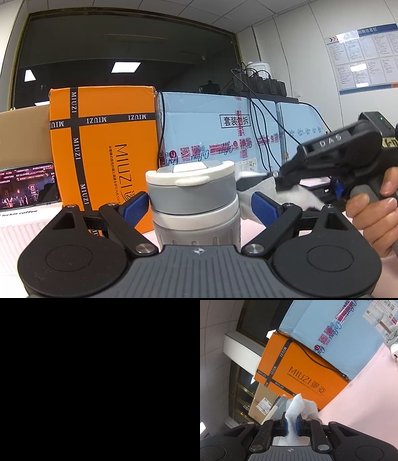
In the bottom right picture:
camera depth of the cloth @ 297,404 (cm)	13.3
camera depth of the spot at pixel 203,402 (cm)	229.8
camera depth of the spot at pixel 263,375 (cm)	41.7
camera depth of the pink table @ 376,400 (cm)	17.9
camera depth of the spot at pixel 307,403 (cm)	14.5
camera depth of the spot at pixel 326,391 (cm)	38.7
